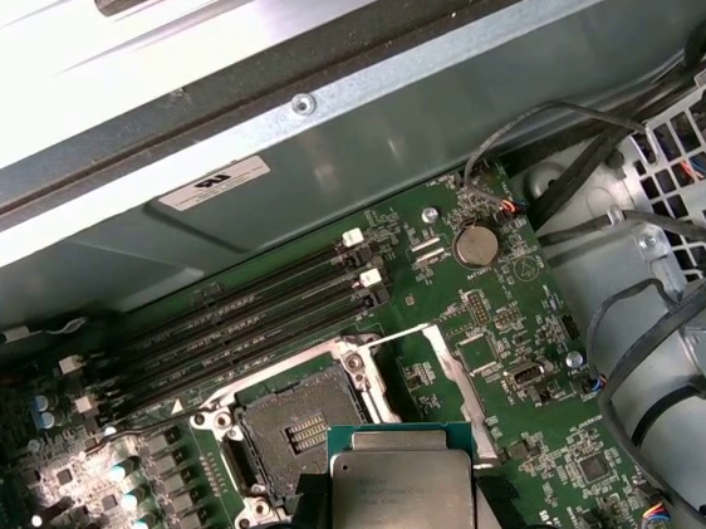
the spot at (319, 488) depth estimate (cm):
13.5
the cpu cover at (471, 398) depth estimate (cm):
24.1
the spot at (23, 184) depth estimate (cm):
10.3
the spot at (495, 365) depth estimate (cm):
24.2
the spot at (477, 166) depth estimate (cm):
24.9
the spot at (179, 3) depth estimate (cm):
28.0
